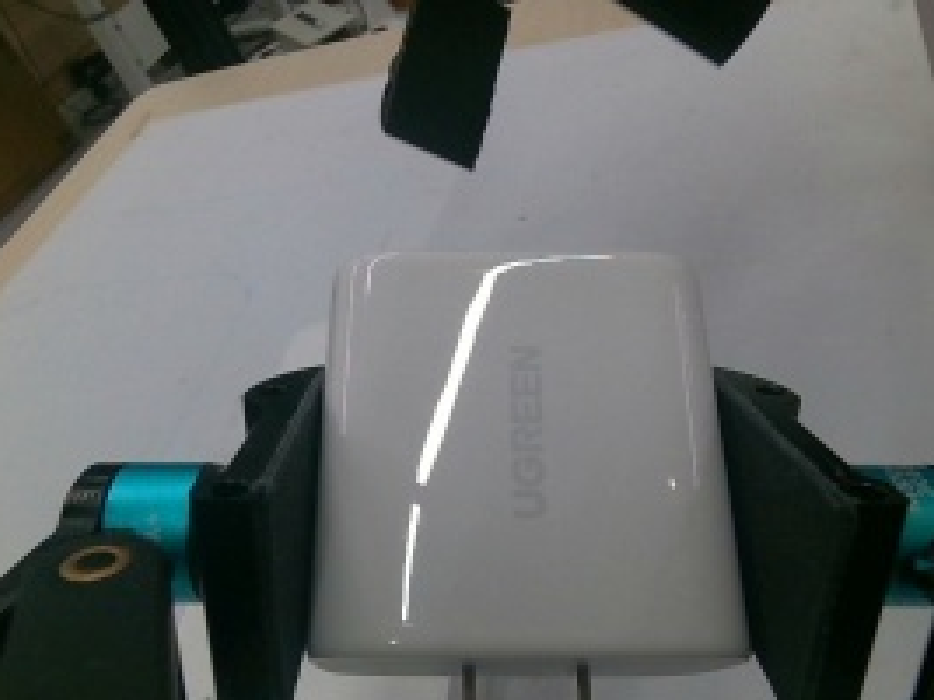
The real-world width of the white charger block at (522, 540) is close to 49 millimetres.
